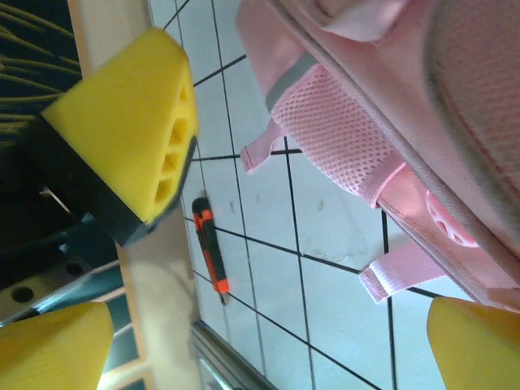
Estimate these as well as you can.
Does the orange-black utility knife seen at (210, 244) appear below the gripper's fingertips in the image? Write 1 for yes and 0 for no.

0

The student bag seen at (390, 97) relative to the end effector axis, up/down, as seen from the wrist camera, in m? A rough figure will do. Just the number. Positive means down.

-0.05

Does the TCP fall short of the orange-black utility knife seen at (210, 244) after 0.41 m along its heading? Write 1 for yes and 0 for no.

0

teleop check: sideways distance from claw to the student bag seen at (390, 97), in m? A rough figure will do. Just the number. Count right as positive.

0.05

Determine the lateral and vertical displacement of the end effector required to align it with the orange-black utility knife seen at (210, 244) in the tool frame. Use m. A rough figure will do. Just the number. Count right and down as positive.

(-0.08, 0.19)

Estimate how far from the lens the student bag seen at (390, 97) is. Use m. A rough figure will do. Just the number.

0.13

